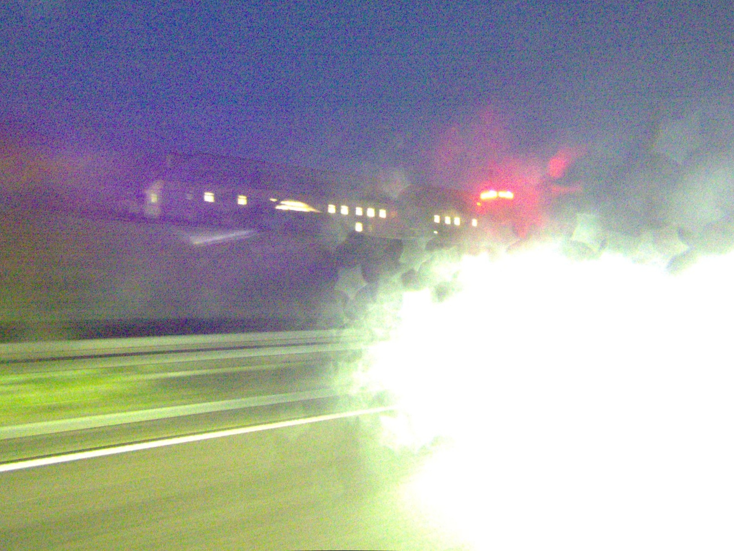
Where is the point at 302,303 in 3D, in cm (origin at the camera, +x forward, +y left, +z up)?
(721, 105, -44)

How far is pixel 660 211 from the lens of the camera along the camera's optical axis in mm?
13126

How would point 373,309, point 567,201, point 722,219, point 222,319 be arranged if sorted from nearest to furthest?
point 222,319
point 373,309
point 722,219
point 567,201

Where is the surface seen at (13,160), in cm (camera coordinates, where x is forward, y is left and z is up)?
(520, 423, 132)

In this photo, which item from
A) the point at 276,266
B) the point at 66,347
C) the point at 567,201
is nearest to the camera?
the point at 66,347

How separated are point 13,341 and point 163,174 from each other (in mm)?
80764

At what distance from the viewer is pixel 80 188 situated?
5.52 metres

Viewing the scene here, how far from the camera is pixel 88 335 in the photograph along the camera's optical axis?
5542 millimetres

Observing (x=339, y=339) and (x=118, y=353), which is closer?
(x=118, y=353)

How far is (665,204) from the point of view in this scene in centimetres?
1311

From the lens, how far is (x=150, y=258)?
19.6 ft

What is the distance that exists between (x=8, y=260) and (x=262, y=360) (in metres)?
3.43

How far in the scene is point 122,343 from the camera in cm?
489

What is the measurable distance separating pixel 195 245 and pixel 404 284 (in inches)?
149

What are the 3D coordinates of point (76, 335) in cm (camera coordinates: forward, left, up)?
(549, 365, -73)

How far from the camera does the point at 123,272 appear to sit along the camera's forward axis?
5.78m

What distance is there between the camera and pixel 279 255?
7001mm

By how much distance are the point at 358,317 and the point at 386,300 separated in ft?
2.17

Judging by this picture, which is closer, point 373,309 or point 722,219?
point 373,309

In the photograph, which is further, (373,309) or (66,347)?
(373,309)

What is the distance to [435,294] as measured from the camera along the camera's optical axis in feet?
28.8

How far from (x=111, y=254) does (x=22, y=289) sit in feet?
3.42

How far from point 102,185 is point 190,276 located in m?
1.57
